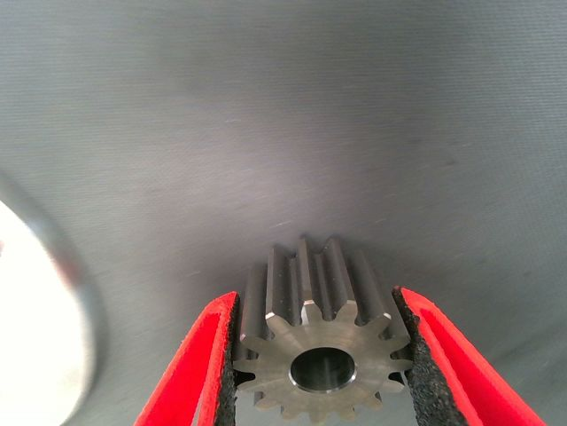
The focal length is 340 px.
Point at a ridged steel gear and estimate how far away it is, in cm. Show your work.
Location: (323, 336)
Edge pixels: (238, 338), (402, 321)
Apparent size = √((402 − 238)² + (338 − 321)²) = 165 px
Physical size ≈ 3.7 cm
Distance from the camera = focal length × physical size ÷ apparent size = 340 × 3.7 ÷ 165 = 7.6 cm
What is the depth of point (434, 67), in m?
0.07
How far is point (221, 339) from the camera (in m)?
0.07
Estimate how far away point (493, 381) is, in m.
0.06
